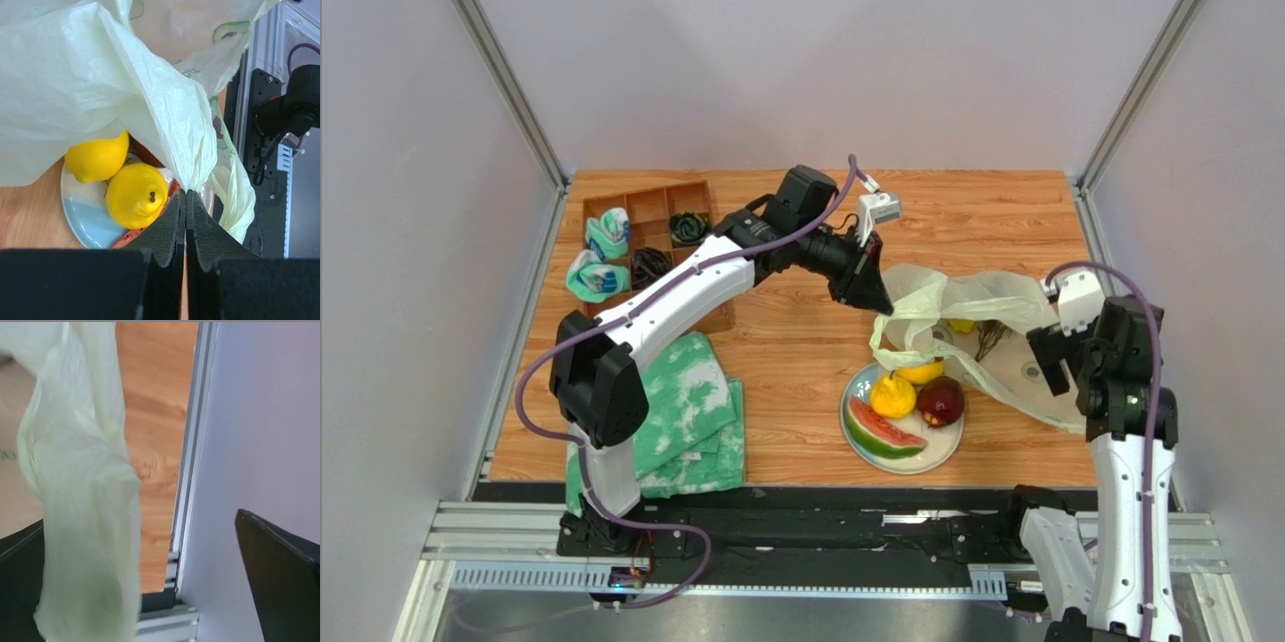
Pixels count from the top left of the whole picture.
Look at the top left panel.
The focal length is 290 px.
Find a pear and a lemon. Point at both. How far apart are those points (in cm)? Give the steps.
Pear: at (136, 194), depth ≈ 30.1 cm
Lemon: at (97, 157), depth ≈ 29.9 cm
Gap across the image ≈ 5.6 cm
Depth gap = 30.1 - 29.9 = 0.2 cm
Total distance = √(gap across the image² + depth gap²) = √(5.6² + 0.2²) = 5.6 cm
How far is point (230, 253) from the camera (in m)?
0.078
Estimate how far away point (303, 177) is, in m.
0.560
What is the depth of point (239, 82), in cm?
52.5
